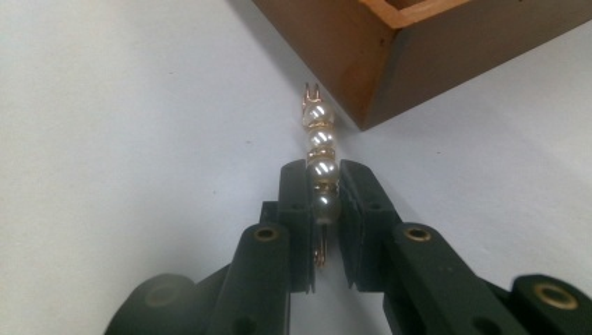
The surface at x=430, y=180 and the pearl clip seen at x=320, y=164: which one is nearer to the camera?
the pearl clip seen at x=320, y=164

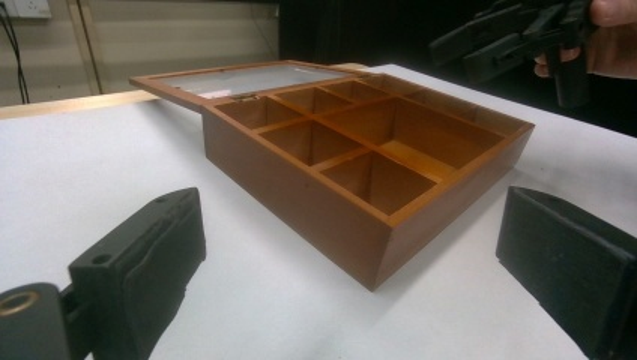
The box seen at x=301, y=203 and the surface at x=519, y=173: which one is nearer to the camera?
the box seen at x=301, y=203

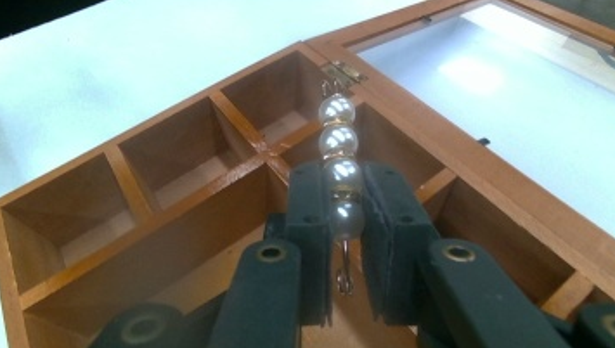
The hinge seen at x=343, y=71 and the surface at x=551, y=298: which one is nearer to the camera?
the surface at x=551, y=298

